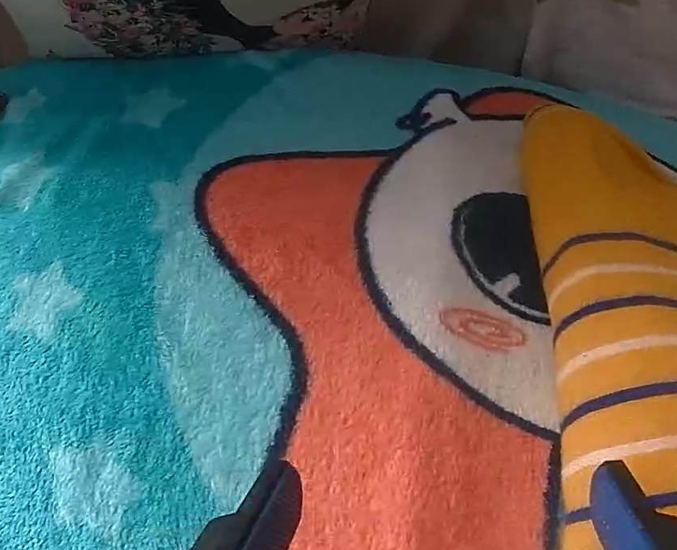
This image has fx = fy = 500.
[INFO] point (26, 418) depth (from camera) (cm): 22
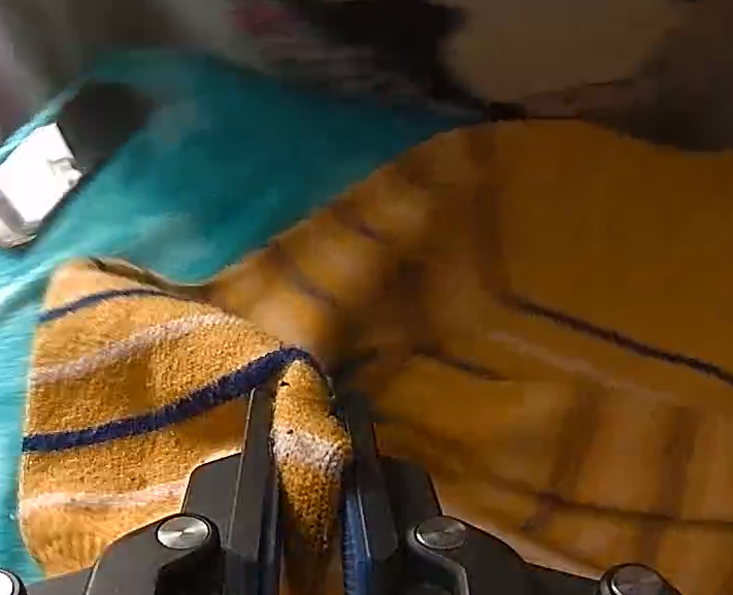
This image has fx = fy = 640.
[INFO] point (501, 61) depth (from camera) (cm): 30
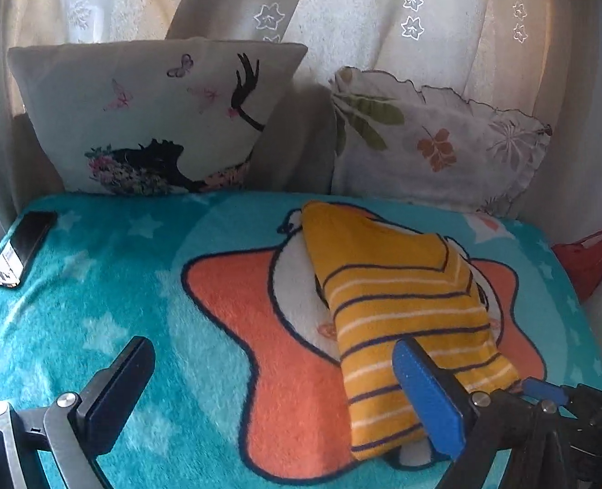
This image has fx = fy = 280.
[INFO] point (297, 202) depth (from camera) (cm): 45
